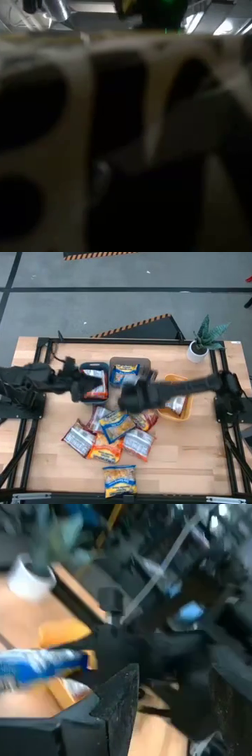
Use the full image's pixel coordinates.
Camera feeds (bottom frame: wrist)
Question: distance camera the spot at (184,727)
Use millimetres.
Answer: In camera coordinates, the spot at (184,727) has a depth of 206 millimetres.

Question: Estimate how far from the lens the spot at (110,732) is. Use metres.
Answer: In camera coordinates, the spot at (110,732) has a depth of 0.061 metres.

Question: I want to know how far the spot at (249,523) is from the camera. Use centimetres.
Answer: From the lens, the spot at (249,523) is about 320.7 centimetres away.

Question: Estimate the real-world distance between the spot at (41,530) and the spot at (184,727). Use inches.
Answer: Taking depth into account, the spot at (41,530) and the spot at (184,727) are 22.4 inches apart.

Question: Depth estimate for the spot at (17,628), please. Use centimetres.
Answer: From where the picture was taken, the spot at (17,628) is about 55.3 centimetres away.

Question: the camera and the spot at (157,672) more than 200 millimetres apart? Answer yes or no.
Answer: yes

